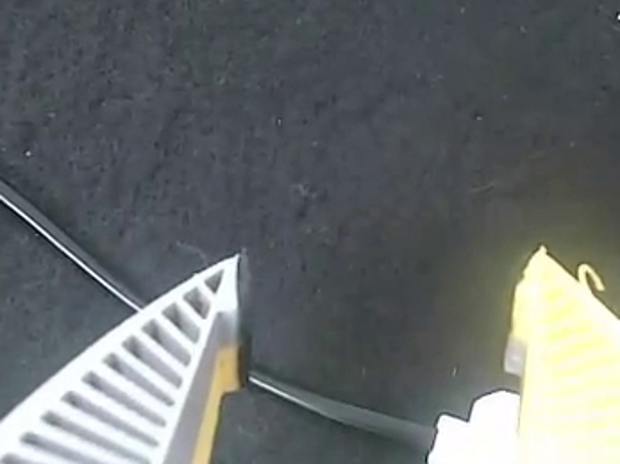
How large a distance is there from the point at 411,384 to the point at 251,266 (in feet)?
0.151

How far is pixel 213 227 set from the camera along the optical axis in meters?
0.195

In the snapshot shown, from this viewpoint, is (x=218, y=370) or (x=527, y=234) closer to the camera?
(x=218, y=370)

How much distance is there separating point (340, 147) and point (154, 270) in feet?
0.179

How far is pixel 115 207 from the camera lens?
194 mm

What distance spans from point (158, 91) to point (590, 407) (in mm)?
143

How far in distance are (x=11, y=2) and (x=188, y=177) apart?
6.5cm

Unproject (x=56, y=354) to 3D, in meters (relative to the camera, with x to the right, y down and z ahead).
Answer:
(-0.056, 0.027, 0.184)

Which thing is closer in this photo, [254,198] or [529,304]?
[529,304]

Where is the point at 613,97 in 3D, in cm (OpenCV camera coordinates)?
(8.1, -3.6, 21.3)

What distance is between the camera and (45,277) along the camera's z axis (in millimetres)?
188

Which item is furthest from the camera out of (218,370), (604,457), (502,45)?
(502,45)

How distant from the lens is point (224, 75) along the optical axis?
205mm

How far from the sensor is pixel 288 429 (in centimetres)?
18.5

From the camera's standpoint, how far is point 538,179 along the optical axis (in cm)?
20.5

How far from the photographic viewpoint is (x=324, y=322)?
192mm

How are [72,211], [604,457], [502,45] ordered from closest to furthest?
[604,457]
[72,211]
[502,45]

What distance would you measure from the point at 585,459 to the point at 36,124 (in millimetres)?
156

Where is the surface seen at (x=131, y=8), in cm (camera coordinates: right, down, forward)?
(-4.6, -5.8, 20.8)

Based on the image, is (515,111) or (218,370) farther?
(515,111)

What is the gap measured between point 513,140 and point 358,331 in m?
0.064

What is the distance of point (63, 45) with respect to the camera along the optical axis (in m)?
0.203

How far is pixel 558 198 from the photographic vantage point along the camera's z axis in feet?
0.671
